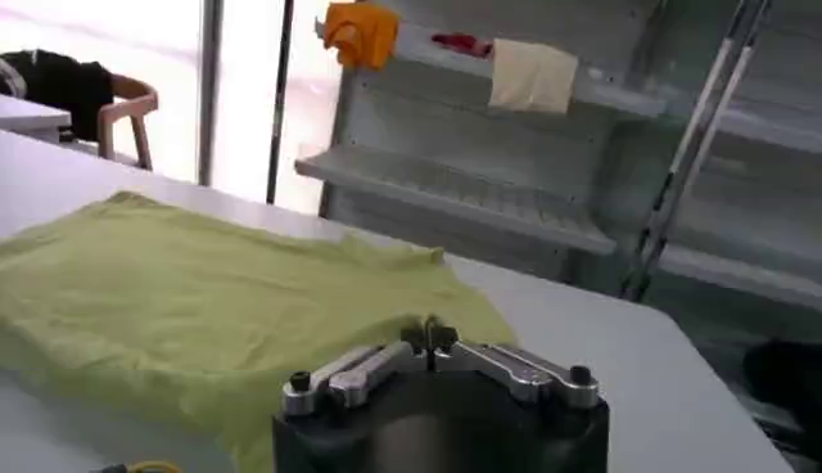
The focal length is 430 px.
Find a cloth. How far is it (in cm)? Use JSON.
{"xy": [534, 70], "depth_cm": 102.1}
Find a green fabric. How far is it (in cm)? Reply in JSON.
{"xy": [170, 307], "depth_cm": 37.7}
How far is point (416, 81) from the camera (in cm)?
141.7
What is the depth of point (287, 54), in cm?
101.5
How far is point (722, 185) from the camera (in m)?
1.36
